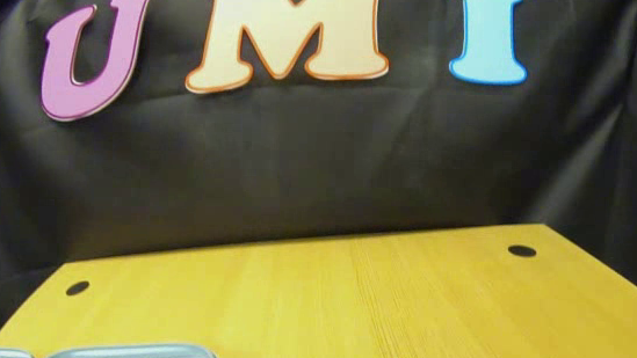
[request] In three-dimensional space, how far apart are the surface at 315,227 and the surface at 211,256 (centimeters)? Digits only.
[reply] 21.0
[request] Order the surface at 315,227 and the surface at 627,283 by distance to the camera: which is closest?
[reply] surface at 627,283
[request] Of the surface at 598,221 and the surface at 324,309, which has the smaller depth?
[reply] surface at 324,309
